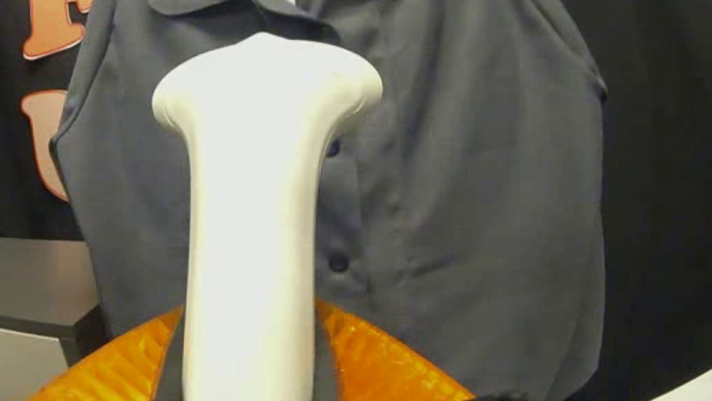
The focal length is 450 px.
What distance separates the steamer at <255, 268> from the camera in cm? Say it as you would aloud. Write 'not visible' for anything that's not in the picture.
Answer:
eleven centimetres
Give the pixel coordinates of the hanging shirt. Write 'not visible' for anything that's not in the picture.
Answer:
<453, 159>
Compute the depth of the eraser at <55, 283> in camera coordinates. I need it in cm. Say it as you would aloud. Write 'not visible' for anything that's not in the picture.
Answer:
not visible
